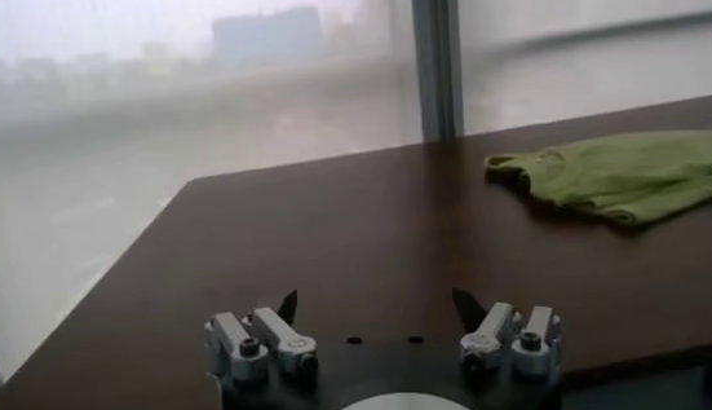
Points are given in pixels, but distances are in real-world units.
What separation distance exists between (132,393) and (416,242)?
294mm

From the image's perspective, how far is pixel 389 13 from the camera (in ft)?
2.821

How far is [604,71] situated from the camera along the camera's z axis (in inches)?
36.85

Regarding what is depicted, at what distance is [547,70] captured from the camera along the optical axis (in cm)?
92.9

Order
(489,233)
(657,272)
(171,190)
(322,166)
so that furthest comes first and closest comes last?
(171,190) > (322,166) > (489,233) > (657,272)

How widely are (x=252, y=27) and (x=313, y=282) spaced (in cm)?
61.8

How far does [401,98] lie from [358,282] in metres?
0.599

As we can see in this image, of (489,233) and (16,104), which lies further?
(16,104)

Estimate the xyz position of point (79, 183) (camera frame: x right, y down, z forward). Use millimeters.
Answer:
(-591, -47, 908)

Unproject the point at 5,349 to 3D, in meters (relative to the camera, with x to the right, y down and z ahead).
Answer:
(-0.858, 0.354, 1.050)

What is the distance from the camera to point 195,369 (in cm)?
34.2

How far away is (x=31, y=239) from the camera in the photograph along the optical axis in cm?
94.3

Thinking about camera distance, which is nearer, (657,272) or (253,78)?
(657,272)

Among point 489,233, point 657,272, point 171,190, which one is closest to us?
point 657,272

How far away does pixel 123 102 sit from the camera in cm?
86.3

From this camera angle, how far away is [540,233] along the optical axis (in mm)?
445

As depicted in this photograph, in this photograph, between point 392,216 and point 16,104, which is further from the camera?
point 16,104

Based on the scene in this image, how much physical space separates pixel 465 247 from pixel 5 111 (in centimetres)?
93.7

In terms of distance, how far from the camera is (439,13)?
872 millimetres

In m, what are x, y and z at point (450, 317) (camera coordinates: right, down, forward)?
(0.078, 0.093, 0.352)

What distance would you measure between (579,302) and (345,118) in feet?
2.197

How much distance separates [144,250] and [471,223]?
410mm

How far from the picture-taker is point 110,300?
45.1 centimetres
